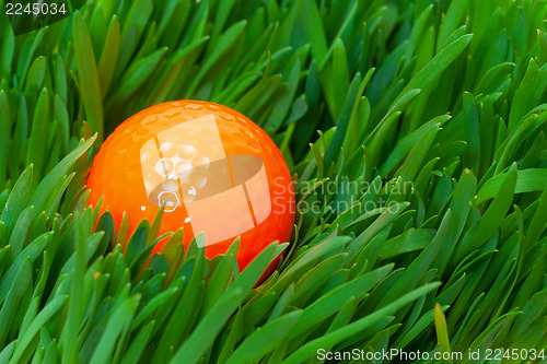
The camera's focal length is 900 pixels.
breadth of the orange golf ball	4 cm
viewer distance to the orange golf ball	18 cm
